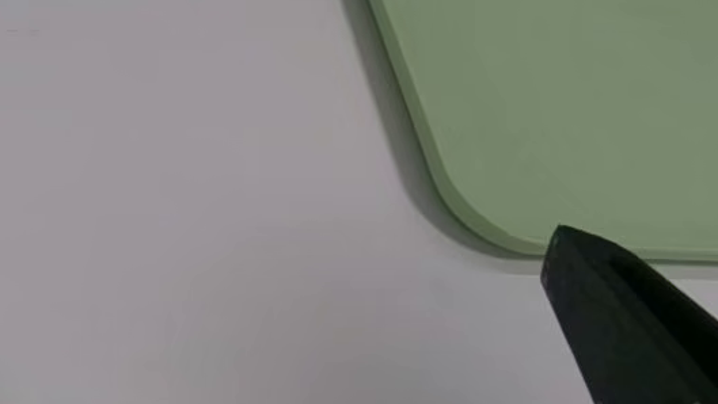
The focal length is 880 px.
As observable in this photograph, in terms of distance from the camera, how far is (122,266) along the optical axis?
262mm

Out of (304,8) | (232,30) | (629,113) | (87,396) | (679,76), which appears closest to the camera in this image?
(87,396)

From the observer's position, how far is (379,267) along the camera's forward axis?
30.9 cm

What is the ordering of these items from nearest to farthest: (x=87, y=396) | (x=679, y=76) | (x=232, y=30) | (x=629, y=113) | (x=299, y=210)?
1. (x=87, y=396)
2. (x=299, y=210)
3. (x=232, y=30)
4. (x=629, y=113)
5. (x=679, y=76)

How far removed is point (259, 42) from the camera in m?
0.35

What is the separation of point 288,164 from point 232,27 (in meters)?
0.07

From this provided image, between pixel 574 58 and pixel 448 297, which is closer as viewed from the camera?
pixel 448 297

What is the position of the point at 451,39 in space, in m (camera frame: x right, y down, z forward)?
(0.037, -0.069, 0.401)

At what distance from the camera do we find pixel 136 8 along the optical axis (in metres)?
0.33

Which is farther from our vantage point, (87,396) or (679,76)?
(679,76)

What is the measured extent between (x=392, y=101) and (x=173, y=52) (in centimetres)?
9.2

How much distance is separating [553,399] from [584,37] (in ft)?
0.66

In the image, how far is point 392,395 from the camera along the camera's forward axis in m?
0.28

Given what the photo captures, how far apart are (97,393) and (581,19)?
0.31 meters

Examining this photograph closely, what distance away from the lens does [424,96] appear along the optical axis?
0.37 meters

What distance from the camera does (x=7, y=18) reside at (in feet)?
0.99

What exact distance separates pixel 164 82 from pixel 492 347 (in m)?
0.15

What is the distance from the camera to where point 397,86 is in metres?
0.37

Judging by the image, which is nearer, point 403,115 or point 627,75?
point 403,115

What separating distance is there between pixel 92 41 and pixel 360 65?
0.11 m

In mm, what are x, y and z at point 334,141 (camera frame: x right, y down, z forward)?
(-10, -22, 337)

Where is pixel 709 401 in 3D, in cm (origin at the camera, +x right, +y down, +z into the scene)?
(3.5, 2.1, 9.8)

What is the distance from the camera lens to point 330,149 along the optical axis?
0.33m
